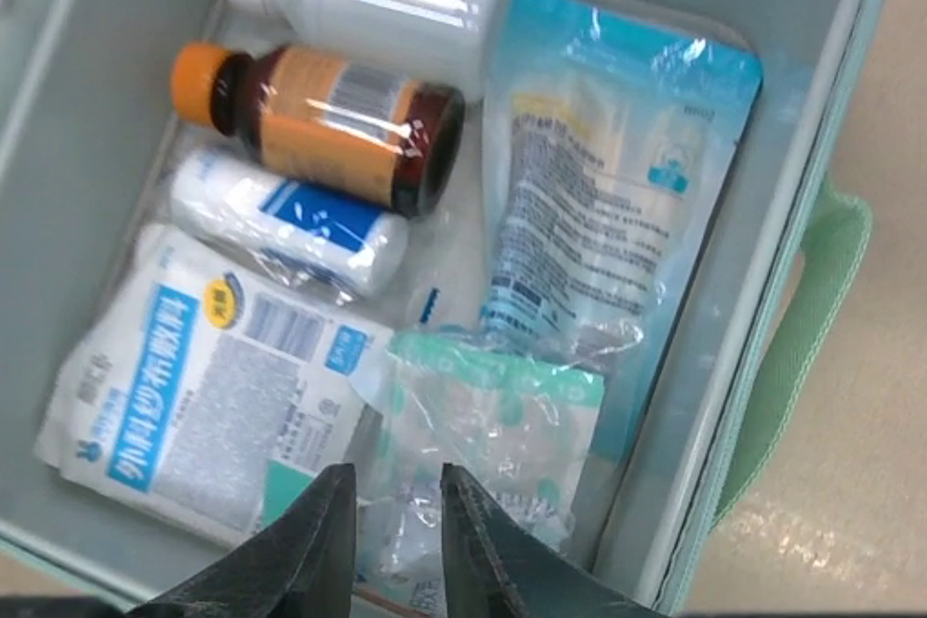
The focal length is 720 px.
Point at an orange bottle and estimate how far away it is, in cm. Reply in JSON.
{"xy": [364, 131], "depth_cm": 22.8}
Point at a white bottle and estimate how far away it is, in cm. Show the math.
Location: (340, 240)
Endpoints: (173, 178), (401, 265)
Size in pixels = √((401 - 173)² + (265 - 178)²) = 244 px
True size ≈ 8.7 cm
Depth = focal length × true size / size in pixels = 720 × 8.7 / 244 = 25.7 cm
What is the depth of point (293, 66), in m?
0.234
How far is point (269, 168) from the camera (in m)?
0.250
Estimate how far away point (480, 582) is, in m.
0.085
